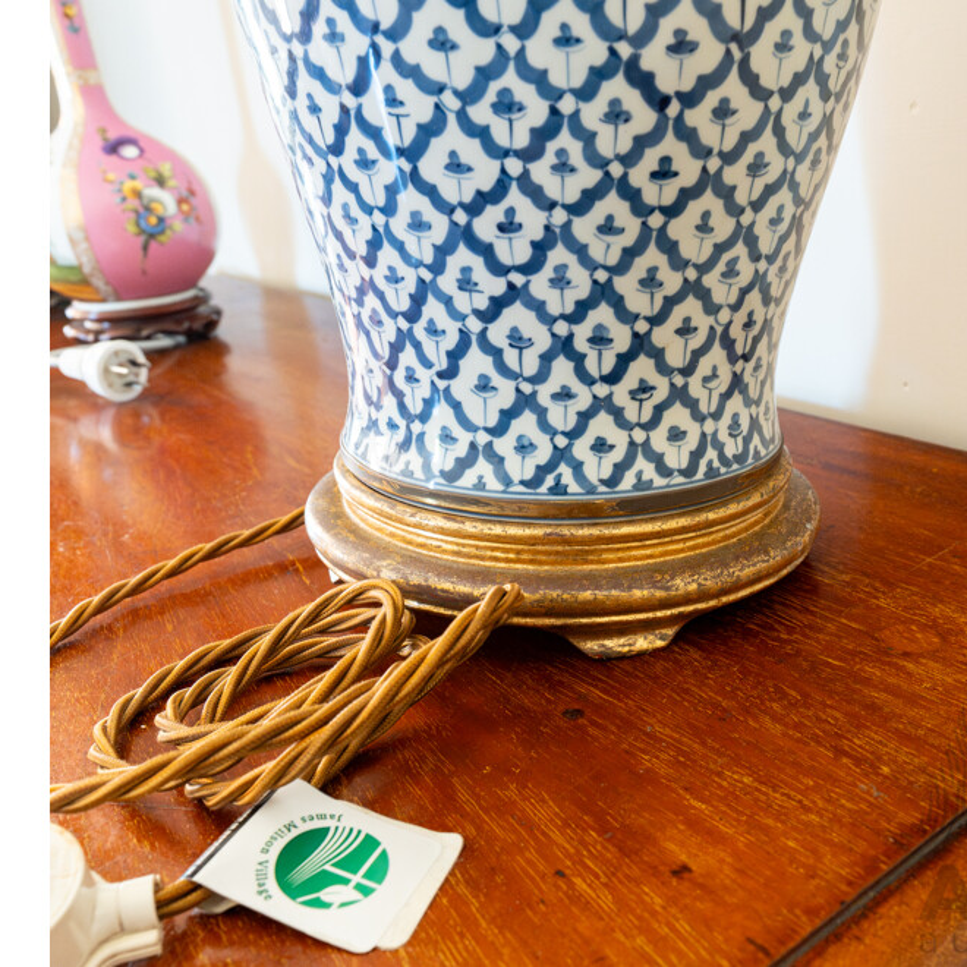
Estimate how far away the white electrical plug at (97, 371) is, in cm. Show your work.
Endpoints: (52, 367), (147, 358)
Physical span ≈ 7.4 cm
Span in pixels = √((147 − 52)² + (367 − 358)²) = 95 px
Focal length ≈ 1020 px
Depth = focal length × physical span ÷ span in pixels = 1020 × 7.4 ÷ 95 = 79.5 cm
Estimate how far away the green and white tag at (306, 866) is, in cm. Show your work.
Endpoints: (226, 830), (430, 903)
Physical span ≈ 5.9 cm
Span in pixels = √((430 − 226)² + (903 − 830)²) = 217 px
Depth = focal length × physical span ÷ span in pixels = 1020 × 5.9 ÷ 217 = 27.7 cm
